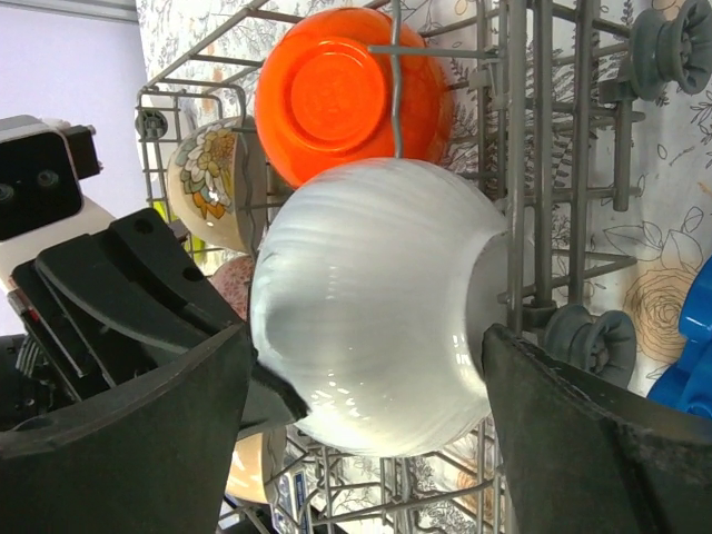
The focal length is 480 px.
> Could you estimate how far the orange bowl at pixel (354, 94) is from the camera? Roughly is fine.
Looking through the camera, the orange bowl at pixel (354, 94) is about 9 inches away.
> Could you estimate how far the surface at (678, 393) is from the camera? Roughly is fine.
Looking through the camera, the surface at (678, 393) is about 7 inches away.
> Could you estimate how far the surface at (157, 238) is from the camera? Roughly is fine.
Looking through the camera, the surface at (157, 238) is about 8 inches away.
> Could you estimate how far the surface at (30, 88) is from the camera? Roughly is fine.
Looking through the camera, the surface at (30, 88) is about 29 inches away.
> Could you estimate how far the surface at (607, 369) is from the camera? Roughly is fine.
Looking through the camera, the surface at (607, 369) is about 6 inches away.
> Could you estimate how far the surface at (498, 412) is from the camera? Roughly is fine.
Looking through the camera, the surface at (498, 412) is about 5 inches away.
